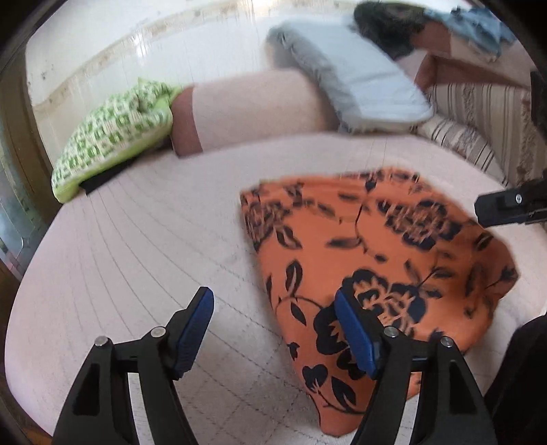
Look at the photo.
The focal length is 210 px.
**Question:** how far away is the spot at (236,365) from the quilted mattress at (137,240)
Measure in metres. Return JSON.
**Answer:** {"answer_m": 0.257}

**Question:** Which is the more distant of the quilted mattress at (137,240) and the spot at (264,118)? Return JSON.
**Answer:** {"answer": "spot at (264,118)"}

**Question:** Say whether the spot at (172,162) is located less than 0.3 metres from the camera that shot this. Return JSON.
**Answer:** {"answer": false}

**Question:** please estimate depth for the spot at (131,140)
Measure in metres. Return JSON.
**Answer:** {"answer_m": 0.423}

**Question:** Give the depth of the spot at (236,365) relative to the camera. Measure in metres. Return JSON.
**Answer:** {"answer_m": 0.153}

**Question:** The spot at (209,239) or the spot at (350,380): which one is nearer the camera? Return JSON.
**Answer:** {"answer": "spot at (350,380)"}

